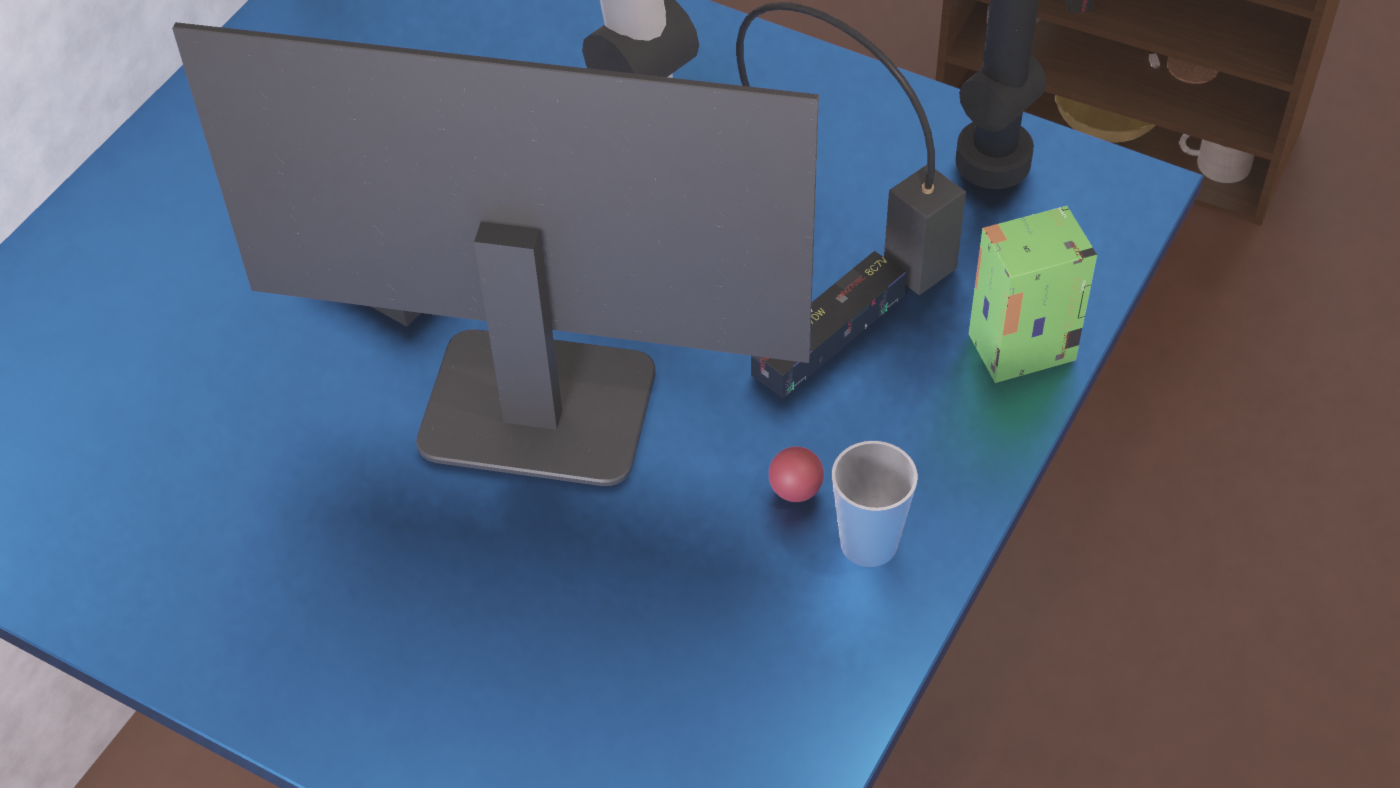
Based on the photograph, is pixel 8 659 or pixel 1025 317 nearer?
pixel 1025 317

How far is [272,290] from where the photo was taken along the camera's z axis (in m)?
1.965

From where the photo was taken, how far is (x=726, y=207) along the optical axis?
1752 mm

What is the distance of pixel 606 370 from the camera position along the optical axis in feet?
6.762

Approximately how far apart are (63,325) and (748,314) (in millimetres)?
766

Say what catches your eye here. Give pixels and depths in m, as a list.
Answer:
- ball [796, 474]: 1.928 m
- monitor [517, 223]: 1.820 m

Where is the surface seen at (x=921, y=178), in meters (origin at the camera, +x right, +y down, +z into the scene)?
(0.227, -0.221, 2.063)

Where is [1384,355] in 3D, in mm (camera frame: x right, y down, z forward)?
(1083, -61, 3184)

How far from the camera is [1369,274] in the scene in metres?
3.288

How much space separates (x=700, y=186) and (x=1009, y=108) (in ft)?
1.690

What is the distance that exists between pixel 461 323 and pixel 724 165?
503 mm

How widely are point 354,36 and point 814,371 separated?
0.741 metres

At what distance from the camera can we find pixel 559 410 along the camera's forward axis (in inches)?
79.38

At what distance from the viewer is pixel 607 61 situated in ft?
6.822

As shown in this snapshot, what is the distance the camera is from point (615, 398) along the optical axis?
6.688 feet

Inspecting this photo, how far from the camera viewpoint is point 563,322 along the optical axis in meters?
1.921

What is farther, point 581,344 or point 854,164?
point 854,164

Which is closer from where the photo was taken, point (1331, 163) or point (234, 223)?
point (234, 223)
